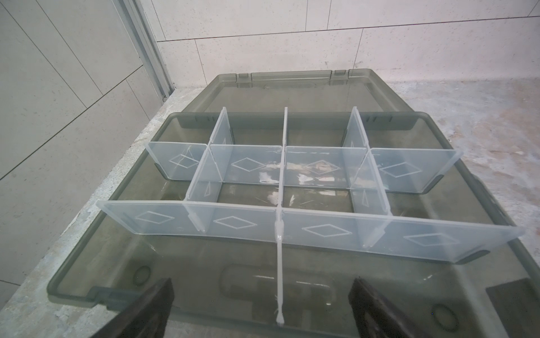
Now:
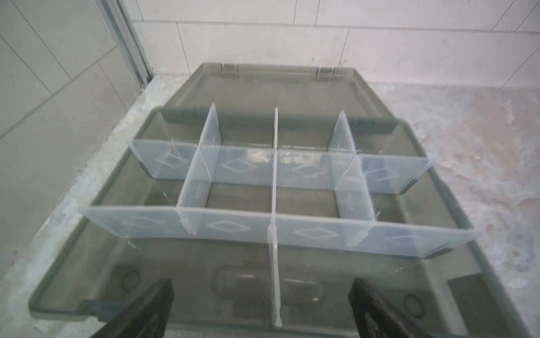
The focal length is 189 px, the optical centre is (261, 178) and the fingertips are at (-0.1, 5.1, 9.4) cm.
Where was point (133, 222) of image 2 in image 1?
[145, 217]
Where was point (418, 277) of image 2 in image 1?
[450, 285]
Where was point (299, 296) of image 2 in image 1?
[311, 300]
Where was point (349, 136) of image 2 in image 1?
[362, 130]
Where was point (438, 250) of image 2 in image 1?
[473, 253]
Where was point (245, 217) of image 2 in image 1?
[250, 211]
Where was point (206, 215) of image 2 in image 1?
[213, 209]
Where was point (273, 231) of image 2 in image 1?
[279, 225]
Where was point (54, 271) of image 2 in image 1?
[71, 261]
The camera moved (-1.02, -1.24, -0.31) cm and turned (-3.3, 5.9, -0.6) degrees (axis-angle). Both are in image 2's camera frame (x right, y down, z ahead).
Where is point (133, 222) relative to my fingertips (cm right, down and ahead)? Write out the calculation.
In image 1: (145, 217)
Lens distortion: small
Without the rotation = (145, 217) rotated by (3.3, -5.9, 0.6) degrees = (117, 207)
Disparity in x = 117 − 133 = -16 px
Pixels from centre = 117 − 261 = -144 px
Depth = (focal length × move right − pixels from centre × move ahead) ÷ disparity = (189 × (-1.02) − (-144) × (-0.31)) ÷ (-16) = (-192.78 − 44.64) ÷ (-16) = -237.42 ÷ (-16) = 14.8 cm
Right of the camera ≈ -10.0 cm
Down from the camera ≈ 3.2 cm
Offset = (right, down, depth) − fingertips = (-10.0, 3.2, 14.8) − (-0.1, 5.1, 9.4) = (-9.9, -1.9, 5.4) cm
Between the fingers? no
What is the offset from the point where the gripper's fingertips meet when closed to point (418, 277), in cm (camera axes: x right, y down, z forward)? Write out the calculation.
In image 1: (450, 285)
Lens distortion: small
Without the rotation = (450, 285) rotated by (3.3, -5.9, 0.6) degrees = (409, 264)
Disparity in y = 264 − 277 = -13 px
Pixels from centre = 264 − 178 = 86 px
Depth = (focal length × move down − pixels from centre × move ahead) ÷ disparity = (189 × (-1.24) − 86 × (-0.31)) ÷ (-13) = (-234.36 − (-26.66)) ÷ (-13) = -207.7 ÷ (-13) = 16.0 cm
Right of the camera ≈ 13.4 cm
Down from the camera ≈ 7.8 cm
Offset = (right, down, depth) − fingertips = (13.4, 7.8, 16.0) − (-0.1, 5.1, 9.4) = (13.5, 2.7, 6.6) cm
Between the fingers? no
